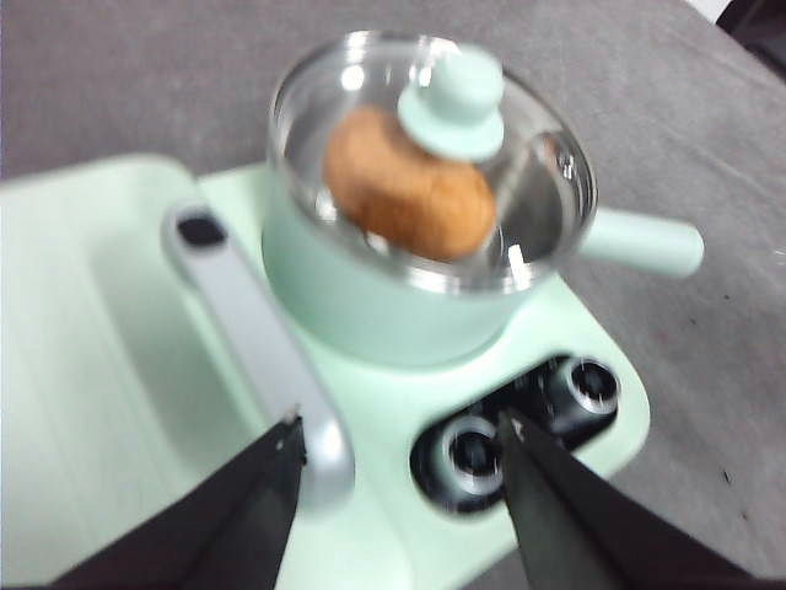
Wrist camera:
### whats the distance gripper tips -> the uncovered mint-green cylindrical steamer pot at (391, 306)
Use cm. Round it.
12cm

